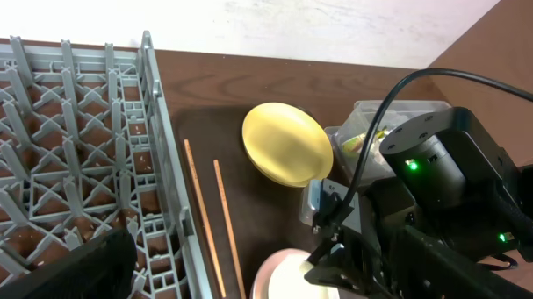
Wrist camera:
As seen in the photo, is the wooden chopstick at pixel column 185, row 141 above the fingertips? Yes.
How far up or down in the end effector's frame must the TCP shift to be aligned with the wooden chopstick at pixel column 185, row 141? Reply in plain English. For the arm to point straight at the wooden chopstick at pixel column 185, row 141, its up/down shift in the gripper frame is 5.2 in down.
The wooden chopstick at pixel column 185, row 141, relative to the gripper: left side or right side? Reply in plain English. With respect to the fingers, the wooden chopstick at pixel column 185, row 141 is located on the left.
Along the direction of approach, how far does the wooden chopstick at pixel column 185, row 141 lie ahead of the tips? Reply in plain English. Counting only the direction the gripper points, the wooden chopstick at pixel column 185, row 141 is ahead of the jaw tips by 13.6 in.
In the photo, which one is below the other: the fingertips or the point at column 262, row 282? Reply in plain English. The point at column 262, row 282 appears below the fingertips in the photo.
